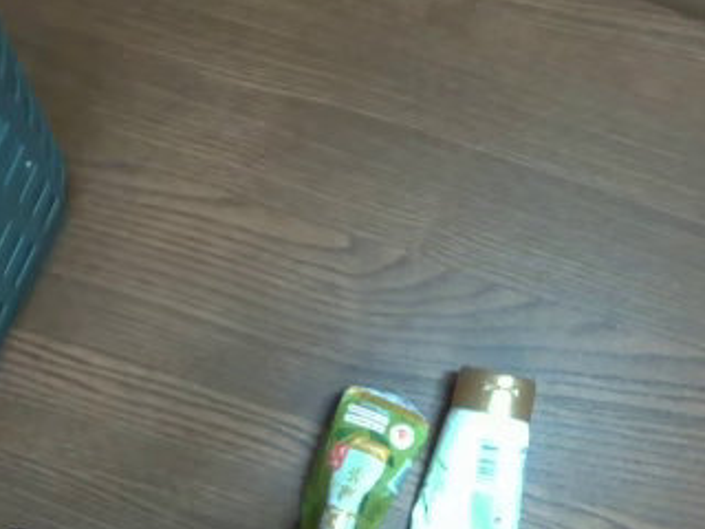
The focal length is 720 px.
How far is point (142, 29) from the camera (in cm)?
48.8
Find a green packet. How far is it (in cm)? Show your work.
Pixel: (377, 435)
Opposite edges: (305, 495), (378, 527)
Span in the image = √((378 − 305)² + (527 − 495)²) = 80 px
Real span ≈ 4.4 cm
Depth = focal length × real span / span in the image = 720 × 4.4 / 80 = 39.6 cm
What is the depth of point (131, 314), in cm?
44.6
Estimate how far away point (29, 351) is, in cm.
43.4
